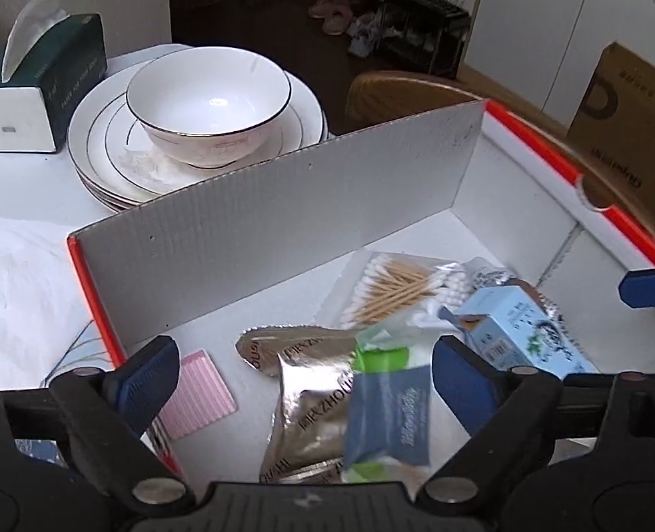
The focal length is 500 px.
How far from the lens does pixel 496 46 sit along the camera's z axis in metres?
1.748

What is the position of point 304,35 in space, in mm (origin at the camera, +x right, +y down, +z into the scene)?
(-99, -1056, 2126)

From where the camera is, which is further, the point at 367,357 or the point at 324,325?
the point at 324,325

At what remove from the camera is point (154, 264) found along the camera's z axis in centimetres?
25.4

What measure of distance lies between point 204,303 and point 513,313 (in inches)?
7.16

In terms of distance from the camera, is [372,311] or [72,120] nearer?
[372,311]

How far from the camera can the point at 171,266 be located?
0.262 meters

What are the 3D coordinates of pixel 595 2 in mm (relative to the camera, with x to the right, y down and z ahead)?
(930, -874, 1351)

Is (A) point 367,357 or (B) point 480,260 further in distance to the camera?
(B) point 480,260

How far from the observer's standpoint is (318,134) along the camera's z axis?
369 millimetres

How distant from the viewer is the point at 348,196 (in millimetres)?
311

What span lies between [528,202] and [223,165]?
0.711ft

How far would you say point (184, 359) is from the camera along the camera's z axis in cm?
29.1

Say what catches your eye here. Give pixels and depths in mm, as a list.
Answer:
- cotton swab bag (398, 283): 305 mm
- gold foil pouch (312, 400): 250 mm
- green tissue box (39, 80): 340 mm
- white bowl (208, 104): 359 mm
- light blue box (512, 326): 239 mm
- tissue pack (389, 403): 210 mm

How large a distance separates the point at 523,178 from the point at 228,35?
2071 mm

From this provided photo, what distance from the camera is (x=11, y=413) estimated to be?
0.081m

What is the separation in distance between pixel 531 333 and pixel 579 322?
0.107 meters

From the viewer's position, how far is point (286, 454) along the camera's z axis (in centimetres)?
24.4
